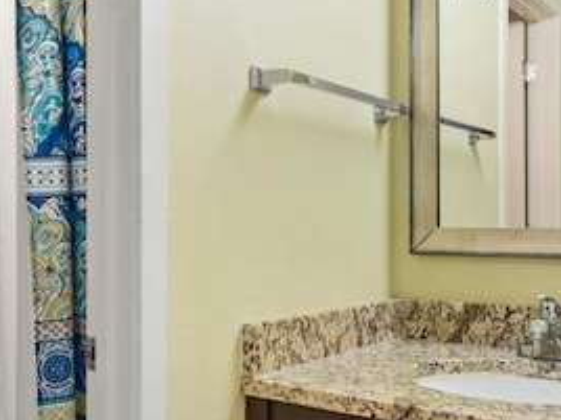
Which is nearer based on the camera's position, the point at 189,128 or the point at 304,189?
the point at 189,128

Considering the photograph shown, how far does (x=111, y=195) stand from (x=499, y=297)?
86cm

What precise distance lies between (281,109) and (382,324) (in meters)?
0.54

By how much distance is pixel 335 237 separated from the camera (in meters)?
1.41

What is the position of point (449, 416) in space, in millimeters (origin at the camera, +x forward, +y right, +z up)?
(888, 243, -297)

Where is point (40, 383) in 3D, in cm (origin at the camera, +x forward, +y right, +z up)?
(178, -63, -47)

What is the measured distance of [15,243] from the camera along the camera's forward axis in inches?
73.4

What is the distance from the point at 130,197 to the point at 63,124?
872 millimetres

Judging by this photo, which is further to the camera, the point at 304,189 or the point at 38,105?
the point at 38,105

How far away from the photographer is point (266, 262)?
1.24 metres

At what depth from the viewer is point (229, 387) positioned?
1.15 m

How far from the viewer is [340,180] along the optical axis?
1434 millimetres

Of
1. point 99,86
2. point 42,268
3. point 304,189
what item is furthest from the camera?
point 42,268

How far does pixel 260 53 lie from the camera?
1.26 metres

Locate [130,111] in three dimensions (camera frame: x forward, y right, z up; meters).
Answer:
(1.06, -0.22, 0.14)

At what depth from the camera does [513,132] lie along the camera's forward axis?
57.8 inches

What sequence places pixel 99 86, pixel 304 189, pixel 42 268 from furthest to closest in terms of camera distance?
pixel 42 268 → pixel 304 189 → pixel 99 86

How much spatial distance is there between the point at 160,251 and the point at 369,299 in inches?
24.3

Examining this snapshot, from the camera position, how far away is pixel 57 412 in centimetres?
179

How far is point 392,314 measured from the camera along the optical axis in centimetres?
152

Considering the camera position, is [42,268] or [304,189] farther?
[42,268]

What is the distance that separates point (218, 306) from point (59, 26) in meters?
1.07

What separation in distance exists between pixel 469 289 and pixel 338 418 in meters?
0.58
